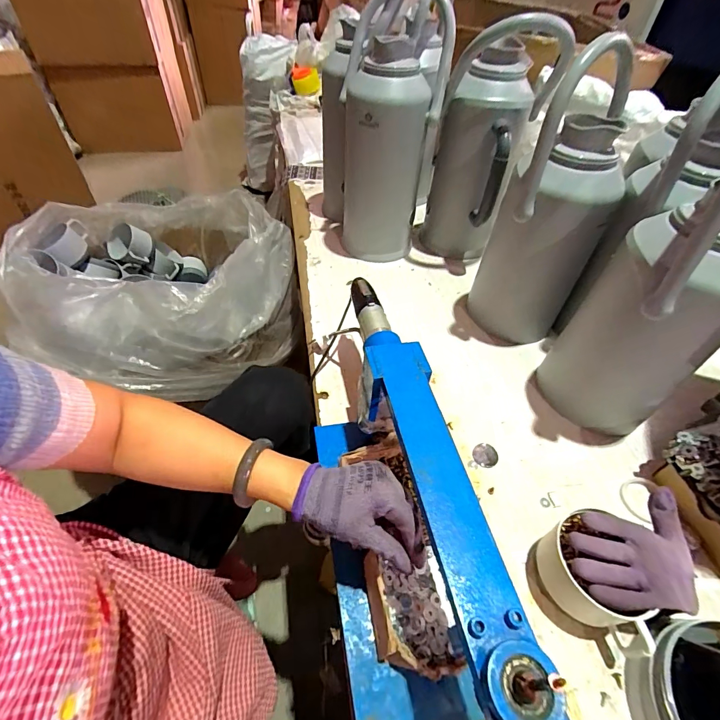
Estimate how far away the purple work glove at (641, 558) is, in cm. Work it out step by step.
Opposite edges: (570, 561), (692, 561)
Real size ≈ 13.1 cm
Size in the image = 692 - 570 = 122 px
Focal length ≈ 380 px
Depth = focal length × real size / size in the image = 380 × 13.1 / 122 = 40.8 cm
